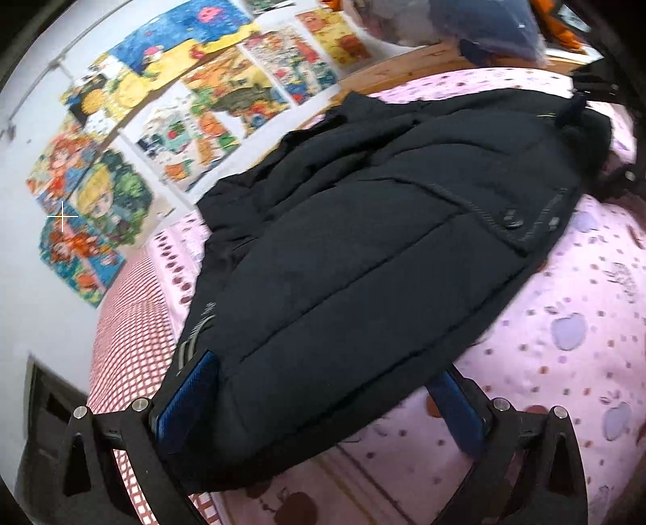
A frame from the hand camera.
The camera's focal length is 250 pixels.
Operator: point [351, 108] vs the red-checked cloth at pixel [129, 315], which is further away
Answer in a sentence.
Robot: Point [351, 108] is further away.
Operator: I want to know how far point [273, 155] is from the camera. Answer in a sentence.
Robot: Its depth is about 17.8 inches.
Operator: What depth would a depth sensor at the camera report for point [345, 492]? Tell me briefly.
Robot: 3.0 inches from the camera.
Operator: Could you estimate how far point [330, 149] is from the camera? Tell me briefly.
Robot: Depth: 12.5 inches.
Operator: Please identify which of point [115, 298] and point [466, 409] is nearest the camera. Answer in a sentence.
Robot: That would be point [466, 409].
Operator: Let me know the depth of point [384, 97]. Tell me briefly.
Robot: About 19.1 inches.
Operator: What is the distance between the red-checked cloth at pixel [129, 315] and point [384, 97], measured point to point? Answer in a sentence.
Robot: It's about 28.0 inches.
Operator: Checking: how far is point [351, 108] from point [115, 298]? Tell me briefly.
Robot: Somewhere around 25.4 inches.
